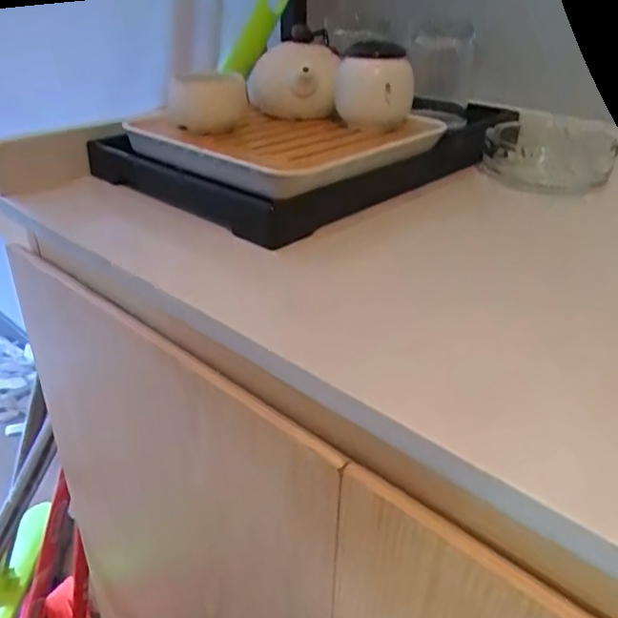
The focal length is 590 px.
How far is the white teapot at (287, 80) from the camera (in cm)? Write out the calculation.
Opposite edges: (247, 80), (335, 80)
Real span ~ 7.7 cm
Span in pixels = 335 - 247 = 88 px
Depth = focal length * real span / span in pixels = 590 * 7.7 / 88 = 51.6 cm
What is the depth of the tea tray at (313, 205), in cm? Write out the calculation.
Opposite edges: (89, 173), (519, 119)
Real span ~ 38.6 cm
Span in pixels = sqrt((519 - 89)**2 + (173 - 119)**2) = 433 px
Depth = focal length * real span / span in pixels = 590 * 38.6 / 433 = 52.6 cm
